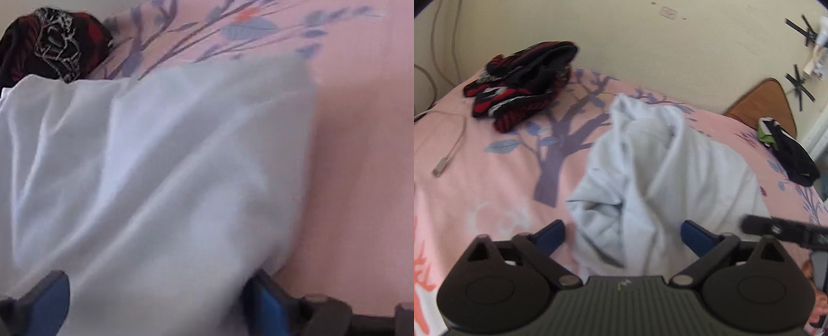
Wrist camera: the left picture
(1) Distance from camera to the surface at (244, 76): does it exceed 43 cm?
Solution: no
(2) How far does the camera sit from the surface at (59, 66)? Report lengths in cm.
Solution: 44.7
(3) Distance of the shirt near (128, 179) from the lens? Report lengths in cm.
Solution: 19.1
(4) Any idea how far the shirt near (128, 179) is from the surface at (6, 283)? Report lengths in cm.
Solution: 9.7
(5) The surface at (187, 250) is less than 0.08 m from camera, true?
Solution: no
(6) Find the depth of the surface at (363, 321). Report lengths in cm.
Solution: 8.7
